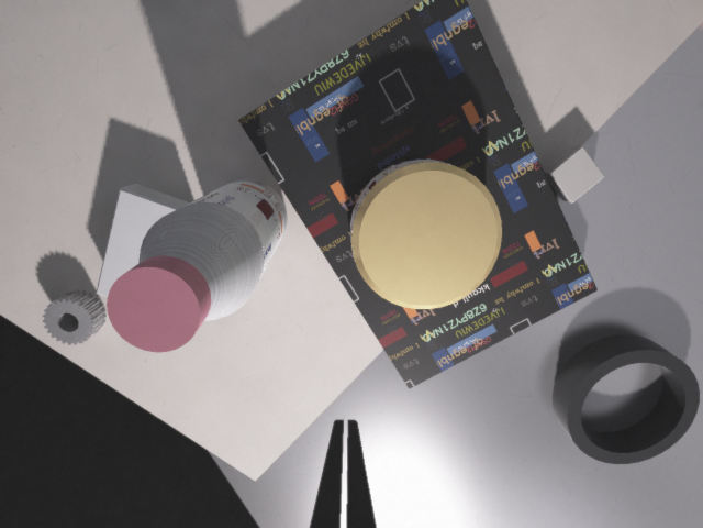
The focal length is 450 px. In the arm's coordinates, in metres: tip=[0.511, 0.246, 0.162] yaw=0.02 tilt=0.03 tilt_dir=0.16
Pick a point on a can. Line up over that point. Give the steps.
Can: pixel (425, 233)
Going straight down, the gripper lands at: (342, 246)
Error right in the picture ≈ 0.045 m
Error up in the picture ≈ 0.017 m
Picture right, in the arm's axes = (cos(yaw), sin(yaw)) = (cos(0.02), sin(0.02)) = (1.000, 0.020)
Picture up, in the arm's axes = (-sin(yaw), cos(yaw)) = (-0.020, 1.000)
Move = error right * picture right + error up * picture up = 0.045 * (1.000, 0.020) + 0.017 * (-0.020, 1.000) = (0.045, 0.018) m
Goal = tip + move = (0.511, 0.246) + (0.045, 0.018) = (0.556, 0.264) m
Distance to move = sqrt(0.045^2 + 0.018^2) = 0.048 m
Lined up to begin with (within 0.02 m)? 0.048 >= 0.02, so no
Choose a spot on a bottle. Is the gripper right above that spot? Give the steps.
Bottle: pixel (198, 265)
Going straight down, the gripper lands at: (342, 246)
Error right in the picture ≈ -0.053 m
Error up in the picture ≈ 0.023 m, ignoring height (the point only appears below the landing spot because of the viewpoint)
Picture right, in the arm's axes = (cos(yaw), sin(yaw)) = (cos(0.02), sin(0.02)) = (1.000, 0.020)
Picture up, in the arm's axes = (-sin(yaw), cos(yaw)) = (-0.020, 1.000)
Move = error right * picture right + error up * picture up = -0.053 * (1.000, 0.020) + 0.023 * (-0.020, 1.000) = (-0.053, 0.022) m
Goal = tip + move = (0.511, 0.246) + (-0.053, 0.022) = (0.458, 0.268) m
Distance to move = sqrt((-0.053)^2 + 0.022^2) = 0.057 m
Lined up (within 0.02 m)? 0.057 >= 0.02, so no
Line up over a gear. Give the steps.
Gear: pixel (68, 323)
Going straight down, the gripper lands at: (342, 246)
Error right in the picture ≈ -0.187 m
Error up in the picture ≈ -0.062 m
Picture right, in the arm's axes = (cos(yaw), sin(yaw)) = (cos(0.02), sin(0.02)) = (1.000, 0.020)
Picture up, in the arm's axes = (-sin(yaw), cos(yaw)) = (-0.020, 1.000)
Move = error right * picture right + error up * picture up = -0.187 * (1.000, 0.020) + (-0.062) * (-0.020, 1.000) = (-0.186, -0.066) m
Goal = tip + move = (0.511, 0.246) + (-0.186, -0.066) = (0.325, 0.180) m
Distance to move = sqrt((-0.186)^2 + (-0.066)^2) = 0.197 m
Lined up to begin with (within 0.02 m)? 0.197 >= 0.02, so no
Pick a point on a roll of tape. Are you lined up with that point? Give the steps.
Roll of tape: pixel (644, 432)
Going straight down, the gripper lands at: (342, 246)
Error right in the picture ≈ 0.238 m
Error up in the picture ≈ -0.148 m
Picture right, in the arm's axes = (cos(yaw), sin(yaw)) = (cos(0.02), sin(0.02)) = (1.000, 0.020)
Picture up, in the arm's axes = (-sin(yaw), cos(yaw)) = (-0.020, 1.000)
Move = error right * picture right + error up * picture up = 0.238 * (1.000, 0.020) + (-0.148) * (-0.020, 1.000) = (0.241, -0.143) m
Goal = tip + move = (0.511, 0.246) + (0.241, -0.143) = (0.752, 0.103) m
Distance to move = sqrt(0.241^2 + (-0.143)^2) = 0.280 m
Lined up (within 0.02 m)? 0.280 >= 0.02, so no
